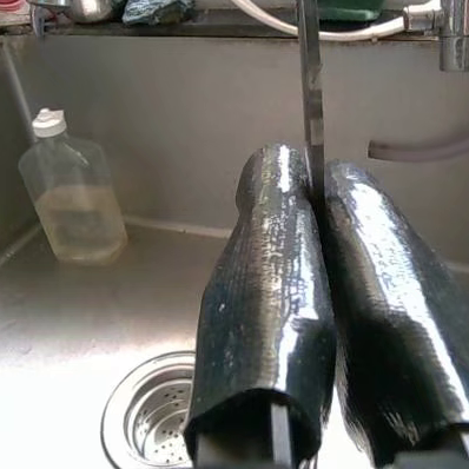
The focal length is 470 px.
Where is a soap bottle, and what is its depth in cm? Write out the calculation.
Position in the image: (64, 169)
Endpoints: (33, 202), (109, 173)
Apparent size = √((109 - 33)² + (202 - 173)²) = 81 px
Actual size ≈ 8.6 cm
Distance from the camera = focal length · actual size / apparent size = 470 · 8.6 / 81 = 49.9 cm
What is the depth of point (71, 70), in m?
0.49
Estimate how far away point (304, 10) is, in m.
0.08
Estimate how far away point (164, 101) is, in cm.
47.8
